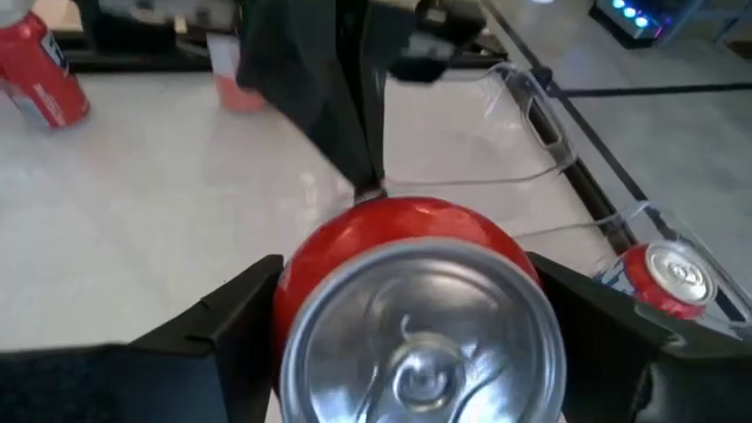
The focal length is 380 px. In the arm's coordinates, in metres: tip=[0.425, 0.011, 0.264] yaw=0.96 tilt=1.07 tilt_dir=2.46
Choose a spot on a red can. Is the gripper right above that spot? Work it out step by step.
Red can: pixel (414, 316)
Spot straight below the gripper: (412, 275)
Gap right in the image ~ -0.006 m
Gap up in the image ~ -0.024 m
Image right, in the arm's axes = (cos(yaw), sin(yaw)) = (cos(0.96), sin(0.96)) = (0.574, 0.819)
Image up, in the arm's axes = (-sin(yaw), cos(yaw)) = (-0.819, 0.574)
Move = gap right * image right + gap up * image up = -0.006 * (0.574, 0.819) + (-0.024) * (-0.819, 0.574) = (0.016, -0.019) m
Goal = tip + move = (0.425, 0.011) + (0.016, -0.019) = (0.441, -0.008) m
Distance to move = sqrt(0.016**2 + (-0.019)**2) = 0.025 m
Lined up (within 0.02 m)? 0.025 >= 0.02, so no
